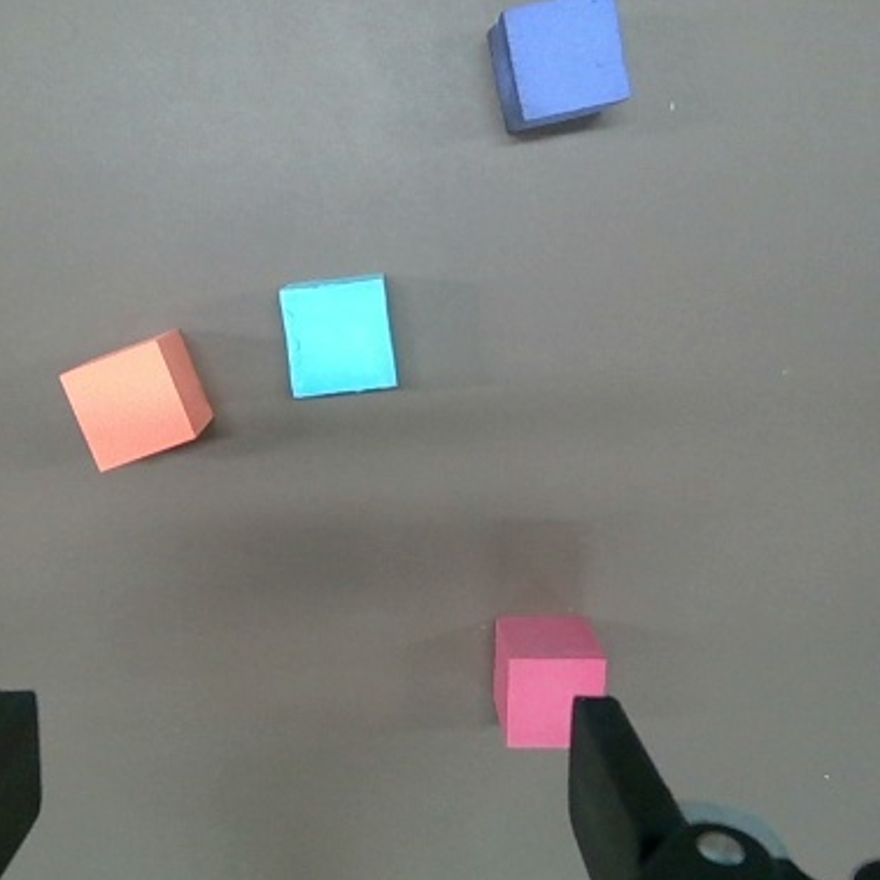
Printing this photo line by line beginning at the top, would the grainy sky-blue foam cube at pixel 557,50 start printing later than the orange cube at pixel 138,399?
no
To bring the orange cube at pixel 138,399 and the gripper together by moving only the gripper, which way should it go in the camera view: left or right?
left
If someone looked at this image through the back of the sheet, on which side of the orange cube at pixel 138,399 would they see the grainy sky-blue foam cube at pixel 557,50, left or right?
left
